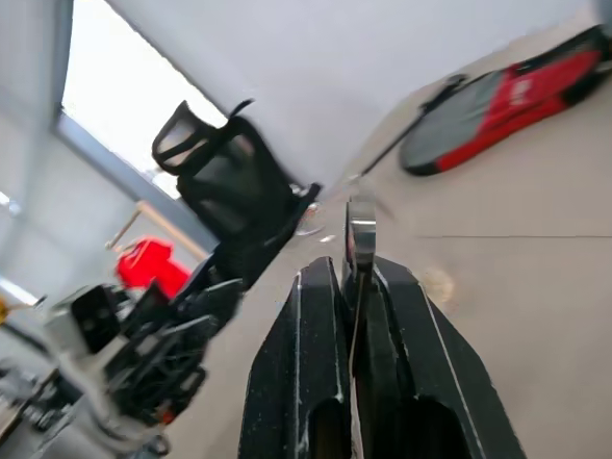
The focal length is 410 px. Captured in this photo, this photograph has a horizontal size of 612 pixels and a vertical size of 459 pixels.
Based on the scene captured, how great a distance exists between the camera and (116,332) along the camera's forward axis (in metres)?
0.308

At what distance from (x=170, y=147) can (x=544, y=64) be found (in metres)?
1.072

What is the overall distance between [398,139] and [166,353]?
50.2cm

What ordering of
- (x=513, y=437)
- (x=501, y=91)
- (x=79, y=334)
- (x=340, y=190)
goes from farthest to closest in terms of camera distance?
1. (x=340, y=190)
2. (x=501, y=91)
3. (x=79, y=334)
4. (x=513, y=437)

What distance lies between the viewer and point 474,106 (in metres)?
0.477

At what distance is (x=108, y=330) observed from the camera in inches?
11.98

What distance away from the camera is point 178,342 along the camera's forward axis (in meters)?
0.291

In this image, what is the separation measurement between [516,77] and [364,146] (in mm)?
340

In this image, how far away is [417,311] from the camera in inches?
2.77

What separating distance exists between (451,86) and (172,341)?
53.8cm

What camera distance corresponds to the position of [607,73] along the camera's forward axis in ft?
1.190

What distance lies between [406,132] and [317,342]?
63.4 cm

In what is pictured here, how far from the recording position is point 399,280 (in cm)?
7.8

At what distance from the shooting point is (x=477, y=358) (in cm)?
6.4

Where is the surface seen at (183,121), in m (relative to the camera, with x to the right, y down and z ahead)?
(-0.357, -0.317, 1.201)

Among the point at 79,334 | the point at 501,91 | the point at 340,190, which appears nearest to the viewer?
the point at 79,334

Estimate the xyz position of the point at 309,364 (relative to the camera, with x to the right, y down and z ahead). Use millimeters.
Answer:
(1, 20, 62)

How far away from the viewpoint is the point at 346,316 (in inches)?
2.95

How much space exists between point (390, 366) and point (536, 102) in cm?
40.4

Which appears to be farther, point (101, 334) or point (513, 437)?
point (101, 334)

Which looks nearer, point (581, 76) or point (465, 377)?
point (465, 377)

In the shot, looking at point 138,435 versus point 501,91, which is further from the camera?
point 501,91

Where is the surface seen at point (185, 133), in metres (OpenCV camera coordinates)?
(-0.356, -0.285, 1.219)
